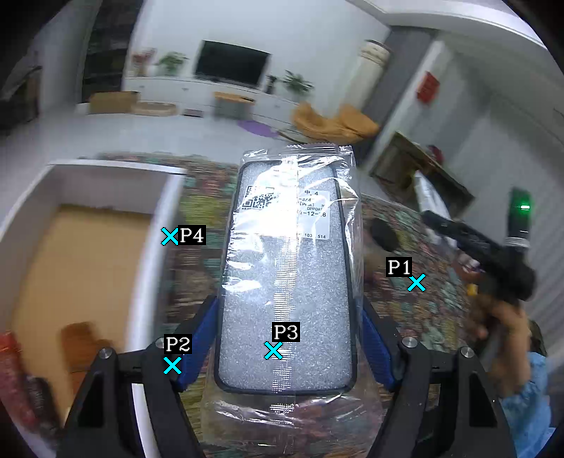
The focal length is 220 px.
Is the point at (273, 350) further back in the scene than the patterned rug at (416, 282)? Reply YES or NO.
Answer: NO.
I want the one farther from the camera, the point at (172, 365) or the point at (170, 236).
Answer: It's the point at (170, 236).
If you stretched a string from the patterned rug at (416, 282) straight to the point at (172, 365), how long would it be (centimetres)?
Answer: It's about 65.6 cm.
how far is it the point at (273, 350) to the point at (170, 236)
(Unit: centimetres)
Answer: Just about 25.4 cm.
